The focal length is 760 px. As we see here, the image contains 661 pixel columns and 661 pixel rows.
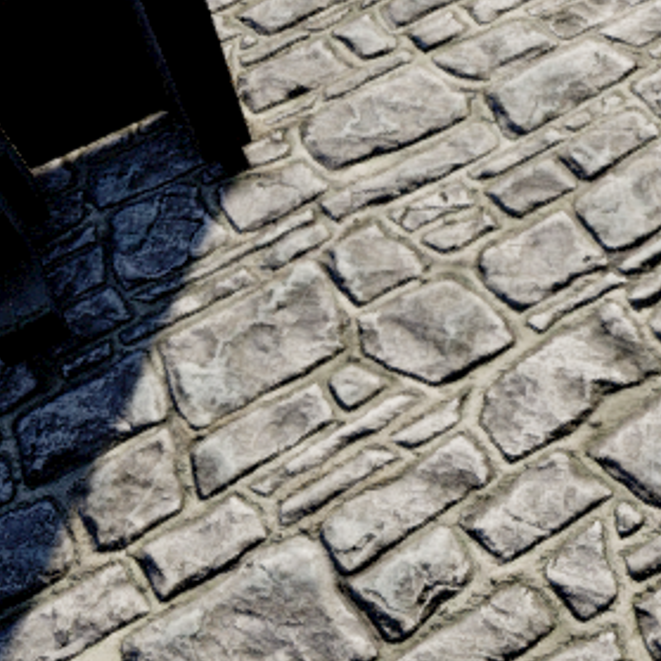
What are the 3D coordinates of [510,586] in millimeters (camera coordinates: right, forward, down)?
(668, 2741, 945)

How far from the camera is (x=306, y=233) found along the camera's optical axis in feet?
12.6

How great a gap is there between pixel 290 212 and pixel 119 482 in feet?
5.17

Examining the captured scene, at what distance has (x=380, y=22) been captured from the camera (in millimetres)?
4657

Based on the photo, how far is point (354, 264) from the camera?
145 inches

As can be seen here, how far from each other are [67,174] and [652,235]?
312 cm

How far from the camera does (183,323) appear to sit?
11.9ft

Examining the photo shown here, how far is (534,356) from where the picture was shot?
324cm

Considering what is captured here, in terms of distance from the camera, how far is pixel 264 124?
14.2 feet

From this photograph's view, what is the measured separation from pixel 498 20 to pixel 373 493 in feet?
9.94

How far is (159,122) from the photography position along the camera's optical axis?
4.46 m

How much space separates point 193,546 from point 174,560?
9 cm

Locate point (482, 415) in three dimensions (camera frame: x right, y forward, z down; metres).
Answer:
(0.64, 3.13, 0.36)

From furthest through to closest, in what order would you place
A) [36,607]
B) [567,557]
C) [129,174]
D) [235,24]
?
[235,24]
[129,174]
[36,607]
[567,557]

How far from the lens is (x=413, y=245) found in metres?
3.68

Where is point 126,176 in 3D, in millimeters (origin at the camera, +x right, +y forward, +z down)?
(-1106, 4250, -840)

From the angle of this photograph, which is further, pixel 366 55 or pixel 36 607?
pixel 366 55

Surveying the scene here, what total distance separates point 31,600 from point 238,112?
2.53 meters

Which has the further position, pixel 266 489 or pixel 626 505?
pixel 266 489

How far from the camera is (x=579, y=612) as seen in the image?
2654 millimetres

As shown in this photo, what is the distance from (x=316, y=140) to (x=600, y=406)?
211 centimetres

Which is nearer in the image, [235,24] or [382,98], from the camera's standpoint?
[382,98]

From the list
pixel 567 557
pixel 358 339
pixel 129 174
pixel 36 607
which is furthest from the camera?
pixel 129 174
